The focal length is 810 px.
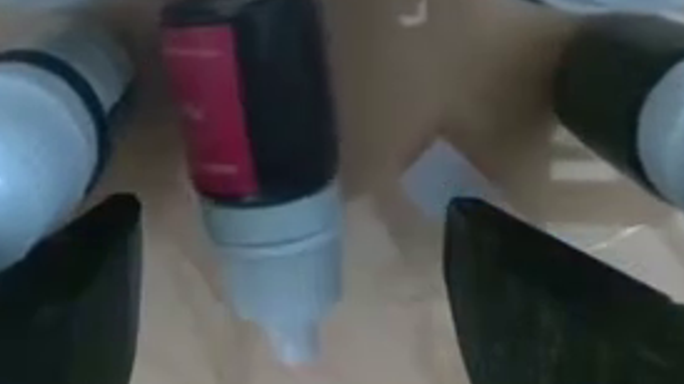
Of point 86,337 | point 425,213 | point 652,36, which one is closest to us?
point 86,337

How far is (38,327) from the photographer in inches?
2.56

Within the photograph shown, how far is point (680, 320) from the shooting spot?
7.8cm

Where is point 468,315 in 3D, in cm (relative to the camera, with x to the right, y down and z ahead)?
(1.6, 1.6, 11.0)

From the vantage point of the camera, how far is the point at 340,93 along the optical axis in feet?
0.370

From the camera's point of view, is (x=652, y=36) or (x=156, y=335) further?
(x=156, y=335)

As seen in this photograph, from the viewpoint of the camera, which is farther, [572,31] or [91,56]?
[572,31]

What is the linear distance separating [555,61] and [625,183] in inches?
0.85

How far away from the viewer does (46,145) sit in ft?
0.225

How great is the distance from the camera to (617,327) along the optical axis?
78mm

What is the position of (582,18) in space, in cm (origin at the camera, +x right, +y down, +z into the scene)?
(3.2, -2.3, 11.2)

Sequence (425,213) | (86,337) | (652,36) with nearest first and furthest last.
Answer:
(86,337), (652,36), (425,213)

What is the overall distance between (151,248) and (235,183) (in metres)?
0.032

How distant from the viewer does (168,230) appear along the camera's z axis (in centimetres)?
11.9

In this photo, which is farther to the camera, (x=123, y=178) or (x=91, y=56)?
(x=123, y=178)

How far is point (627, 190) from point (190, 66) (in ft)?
0.224

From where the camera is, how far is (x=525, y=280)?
3.65 inches

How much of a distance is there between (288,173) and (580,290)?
33 millimetres

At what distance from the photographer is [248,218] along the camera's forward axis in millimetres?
95

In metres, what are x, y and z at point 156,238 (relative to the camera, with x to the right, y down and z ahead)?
(-0.028, 0.007, 0.119)

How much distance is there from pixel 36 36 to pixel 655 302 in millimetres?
81

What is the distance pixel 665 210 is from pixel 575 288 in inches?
1.82

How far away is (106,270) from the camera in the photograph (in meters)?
0.079
